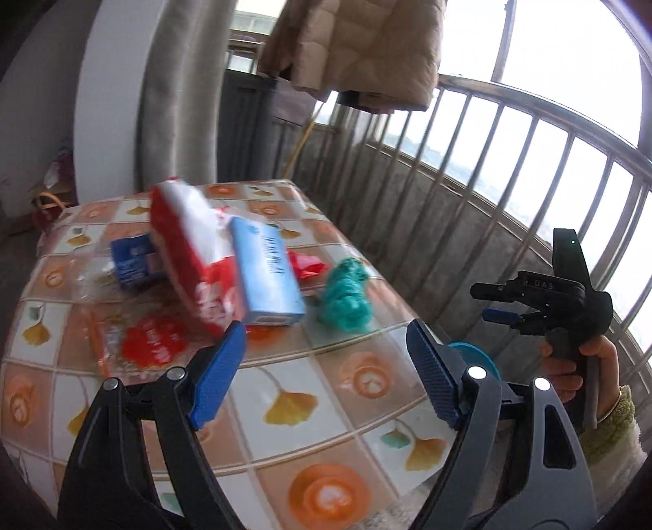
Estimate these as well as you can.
Would you say the teal wad at column 346, row 300 lies more than 40 centimeters from where the camera is? True or false? false
Would you say the counter at column 285, row 428 lies more than 30 centimeters from where the camera is? True or false? false
Would you say the red pack at column 188, row 249 lies more than 10 centimeters from where the camera is? True or false? true
Would you say the blue box at column 267, row 273 lies more than 11 centimeters from where the camera is? True or false? true
Would you say the point at column 494, row 381 lies more than 3 centimeters from where the camera is? True or false? true
Would you say the point at column 301, row 317 lies more than 17 centimeters from where the camera is? True or false? true
